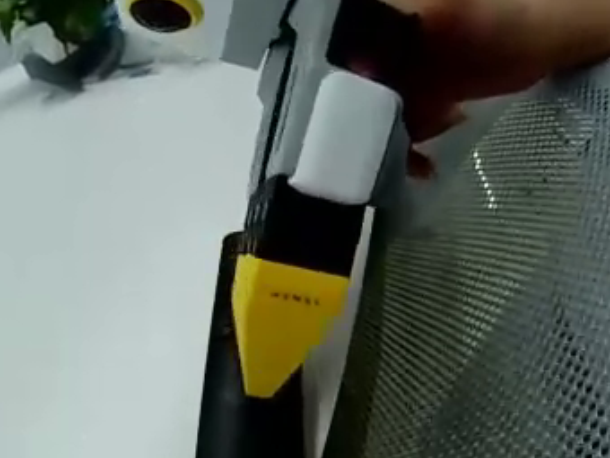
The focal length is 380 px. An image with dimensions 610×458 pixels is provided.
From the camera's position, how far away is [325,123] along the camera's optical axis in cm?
8.7

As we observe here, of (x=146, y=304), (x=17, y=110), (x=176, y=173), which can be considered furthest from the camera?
(x=17, y=110)

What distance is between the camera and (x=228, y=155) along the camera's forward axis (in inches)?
11.81

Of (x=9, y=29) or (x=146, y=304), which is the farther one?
(x=9, y=29)

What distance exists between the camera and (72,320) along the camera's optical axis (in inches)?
6.33

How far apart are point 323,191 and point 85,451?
0.13 meters

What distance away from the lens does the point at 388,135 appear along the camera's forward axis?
3.53 inches

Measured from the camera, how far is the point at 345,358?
0.506 feet

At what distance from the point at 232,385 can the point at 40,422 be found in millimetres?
93

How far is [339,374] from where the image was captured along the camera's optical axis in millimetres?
147

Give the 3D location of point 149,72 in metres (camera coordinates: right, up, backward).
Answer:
(-0.232, 0.255, -0.528)

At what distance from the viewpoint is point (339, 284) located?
0.10m

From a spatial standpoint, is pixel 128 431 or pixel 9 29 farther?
pixel 9 29

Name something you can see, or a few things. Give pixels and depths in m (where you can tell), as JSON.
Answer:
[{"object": "black remote control", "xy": [244, 430], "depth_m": 0.103}, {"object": "mesh chair", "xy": [592, 367]}]

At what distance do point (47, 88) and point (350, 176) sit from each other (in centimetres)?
66.4

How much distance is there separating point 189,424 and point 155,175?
0.20 metres

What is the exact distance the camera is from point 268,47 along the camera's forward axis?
0.439 feet

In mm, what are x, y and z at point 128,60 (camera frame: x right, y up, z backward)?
(-295, 310, -571)
